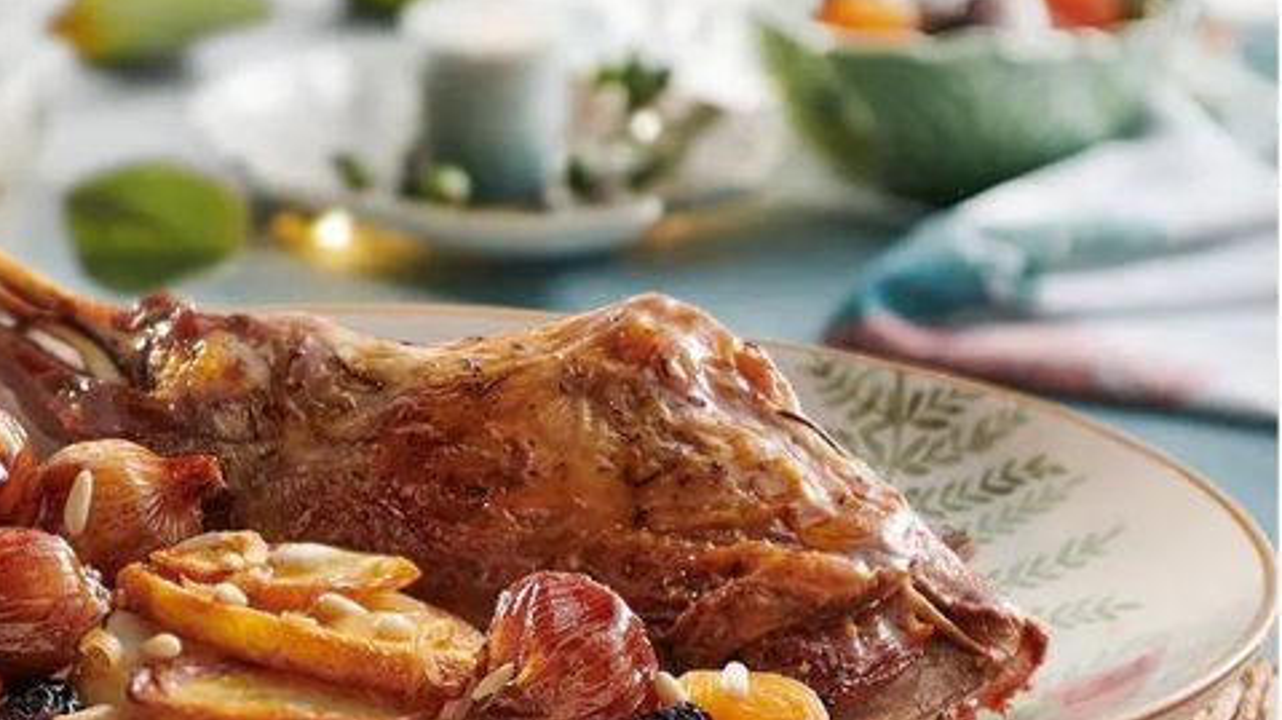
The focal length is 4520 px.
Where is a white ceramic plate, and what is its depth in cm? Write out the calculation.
Pixel: (378, 129)
Opposite edges: (207, 86), (635, 242)
Span in pixels = √((635 − 207)² + (242 − 86)²) = 456 px
Real span ≈ 13.0 cm
Depth = focal length × real span / span in pixels = 4520 × 13.0 / 456 = 128.9 cm
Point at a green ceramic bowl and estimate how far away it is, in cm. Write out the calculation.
Pixel: (964, 81)
Opposite edges: (782, 97), (1168, 65)
Span in pixels = √((1168 − 782)² + (97 − 65)²) = 387 px
Real span ≈ 10.6 cm
Depth = focal length × real span / span in pixels = 4520 × 10.6 / 387 = 123.8 cm
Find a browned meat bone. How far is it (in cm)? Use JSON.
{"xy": [504, 464], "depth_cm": 85.2}
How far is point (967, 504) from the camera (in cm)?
93.8
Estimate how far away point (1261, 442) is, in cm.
108.9
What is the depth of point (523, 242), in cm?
119.7
